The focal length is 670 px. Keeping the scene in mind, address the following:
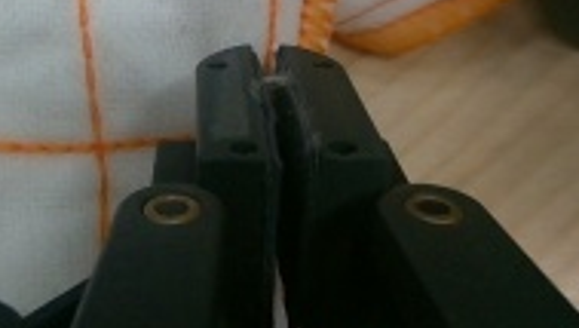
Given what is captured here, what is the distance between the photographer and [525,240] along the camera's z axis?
12.2cm

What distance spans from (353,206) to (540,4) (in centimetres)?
5.5

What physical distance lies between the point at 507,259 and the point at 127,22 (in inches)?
2.38

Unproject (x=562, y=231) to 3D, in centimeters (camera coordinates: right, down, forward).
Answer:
(4.6, 1.1, 12.3)

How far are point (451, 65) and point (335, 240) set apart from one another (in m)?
0.07

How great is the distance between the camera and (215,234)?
0.222ft

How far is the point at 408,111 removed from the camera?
12.7cm

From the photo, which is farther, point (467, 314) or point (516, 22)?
point (516, 22)

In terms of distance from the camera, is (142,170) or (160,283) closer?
(160,283)

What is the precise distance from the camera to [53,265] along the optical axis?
0.09 meters

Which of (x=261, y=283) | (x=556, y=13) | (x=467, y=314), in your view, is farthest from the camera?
(x=556, y=13)

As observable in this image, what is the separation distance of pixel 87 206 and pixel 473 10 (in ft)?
0.26

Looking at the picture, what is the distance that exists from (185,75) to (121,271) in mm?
42

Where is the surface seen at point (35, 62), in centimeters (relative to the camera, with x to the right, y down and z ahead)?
(-3.7, -1.5, 9.3)

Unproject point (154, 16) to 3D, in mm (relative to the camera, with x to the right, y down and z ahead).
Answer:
(-20, -22, 97)

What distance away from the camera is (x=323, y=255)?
7.8 cm

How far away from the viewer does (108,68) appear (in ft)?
0.31

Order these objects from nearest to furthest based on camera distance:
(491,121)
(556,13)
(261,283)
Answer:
(261,283) → (556,13) → (491,121)

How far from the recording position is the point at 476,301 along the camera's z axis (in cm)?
6.0

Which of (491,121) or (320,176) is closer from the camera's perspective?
(320,176)

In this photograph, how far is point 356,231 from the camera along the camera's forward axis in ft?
0.25

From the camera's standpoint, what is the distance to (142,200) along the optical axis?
71 mm

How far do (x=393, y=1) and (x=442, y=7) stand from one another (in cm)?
1.6
